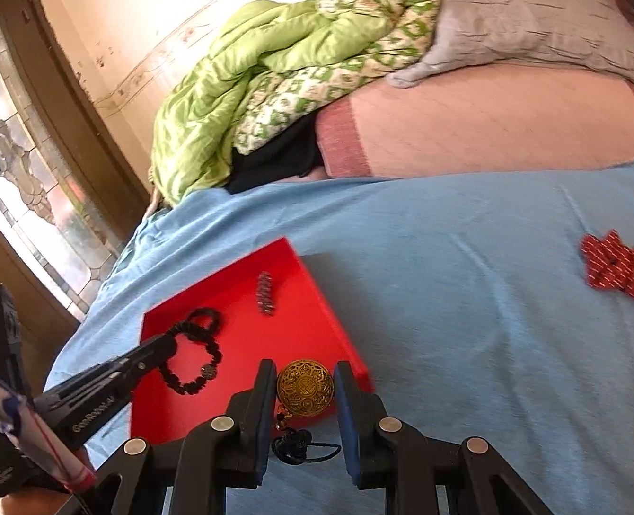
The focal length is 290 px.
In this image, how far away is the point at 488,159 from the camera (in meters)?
0.426

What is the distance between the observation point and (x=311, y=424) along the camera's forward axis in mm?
205

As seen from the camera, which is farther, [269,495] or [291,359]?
[291,359]

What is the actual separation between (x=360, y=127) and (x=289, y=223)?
22.8cm

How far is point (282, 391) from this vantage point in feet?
0.338

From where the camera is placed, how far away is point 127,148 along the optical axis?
3.197 ft

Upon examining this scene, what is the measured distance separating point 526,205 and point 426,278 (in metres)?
0.198

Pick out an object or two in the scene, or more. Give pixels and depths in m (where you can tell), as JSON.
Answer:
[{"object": "dark cord", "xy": [303, 447]}, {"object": "bracelet", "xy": [194, 359]}, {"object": "round gold medallion", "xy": [306, 388], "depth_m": 0.106}]

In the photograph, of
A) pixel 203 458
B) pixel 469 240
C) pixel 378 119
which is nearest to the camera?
pixel 203 458

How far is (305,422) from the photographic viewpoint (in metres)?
0.206

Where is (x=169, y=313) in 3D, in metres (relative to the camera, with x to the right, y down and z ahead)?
(-0.210, 0.075, 0.371)

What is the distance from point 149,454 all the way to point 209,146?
0.667 meters

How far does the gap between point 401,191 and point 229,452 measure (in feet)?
1.459

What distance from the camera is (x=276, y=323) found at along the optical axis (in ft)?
1.017

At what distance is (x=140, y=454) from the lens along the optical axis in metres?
0.051

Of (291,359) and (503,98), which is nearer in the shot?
(291,359)

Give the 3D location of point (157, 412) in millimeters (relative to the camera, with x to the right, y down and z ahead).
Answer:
(-179, 168, 254)

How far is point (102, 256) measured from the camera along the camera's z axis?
0.894m
